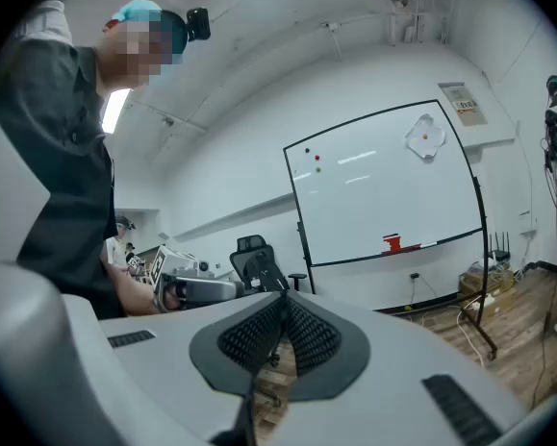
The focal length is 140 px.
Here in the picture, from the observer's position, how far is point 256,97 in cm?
153.2

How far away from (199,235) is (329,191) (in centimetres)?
199.4

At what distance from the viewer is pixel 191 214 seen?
2.06m

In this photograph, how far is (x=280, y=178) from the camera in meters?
1.44

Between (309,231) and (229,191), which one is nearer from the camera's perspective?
(309,231)

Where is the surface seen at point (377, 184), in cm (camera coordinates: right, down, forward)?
(58.8, -23.5, 74.4)

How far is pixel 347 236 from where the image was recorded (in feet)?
2.74

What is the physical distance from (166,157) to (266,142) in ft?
7.45

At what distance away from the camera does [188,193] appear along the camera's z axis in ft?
6.85

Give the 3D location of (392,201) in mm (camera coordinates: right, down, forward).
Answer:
(671, -129, 710)

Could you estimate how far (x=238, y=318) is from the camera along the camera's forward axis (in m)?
0.07

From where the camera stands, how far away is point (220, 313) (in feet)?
0.23

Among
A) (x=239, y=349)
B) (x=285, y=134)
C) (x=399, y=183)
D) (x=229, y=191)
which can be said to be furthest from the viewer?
(x=229, y=191)

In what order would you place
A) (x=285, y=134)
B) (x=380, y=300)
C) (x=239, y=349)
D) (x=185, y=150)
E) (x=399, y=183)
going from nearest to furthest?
(x=239, y=349), (x=399, y=183), (x=380, y=300), (x=285, y=134), (x=185, y=150)

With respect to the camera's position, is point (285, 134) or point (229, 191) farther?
point (229, 191)

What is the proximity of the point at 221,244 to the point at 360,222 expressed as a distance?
170.6cm

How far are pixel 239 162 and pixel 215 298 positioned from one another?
1748 mm

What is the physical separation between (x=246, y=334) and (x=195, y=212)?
2.31 meters

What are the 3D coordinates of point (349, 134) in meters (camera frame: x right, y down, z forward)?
(0.452, -0.577, 0.789)

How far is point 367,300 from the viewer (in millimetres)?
1057

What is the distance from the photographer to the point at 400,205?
691mm

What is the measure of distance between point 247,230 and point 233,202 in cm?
37.8

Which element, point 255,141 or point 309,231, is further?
point 255,141
